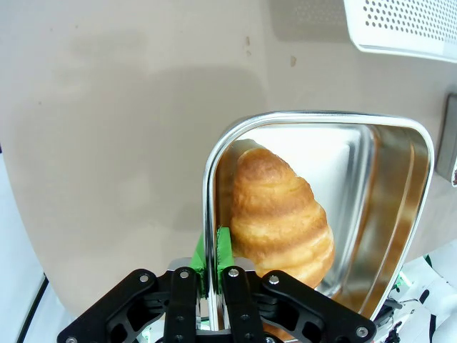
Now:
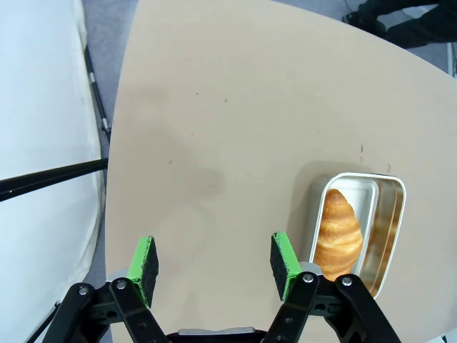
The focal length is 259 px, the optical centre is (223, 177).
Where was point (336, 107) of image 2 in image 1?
[205, 0]
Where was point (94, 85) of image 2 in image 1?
hidden
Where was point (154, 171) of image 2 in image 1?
[29, 117]
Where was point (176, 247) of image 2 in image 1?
[66, 186]
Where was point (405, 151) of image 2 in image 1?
[314, 38]
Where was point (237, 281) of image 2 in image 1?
[134, 211]
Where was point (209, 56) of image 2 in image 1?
out of view
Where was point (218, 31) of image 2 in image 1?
out of view
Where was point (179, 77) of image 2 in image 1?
[34, 21]
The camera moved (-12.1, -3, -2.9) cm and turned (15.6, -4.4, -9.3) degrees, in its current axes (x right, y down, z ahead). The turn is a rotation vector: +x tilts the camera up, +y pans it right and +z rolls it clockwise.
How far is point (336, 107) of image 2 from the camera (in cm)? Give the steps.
In image 1: (205, 0)
Lens distortion: too large to triangulate
Depth by eye: about 30.6 cm
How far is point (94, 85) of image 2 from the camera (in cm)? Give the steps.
In image 1: hidden, so can't triangulate
Depth by eye: about 120.9 cm
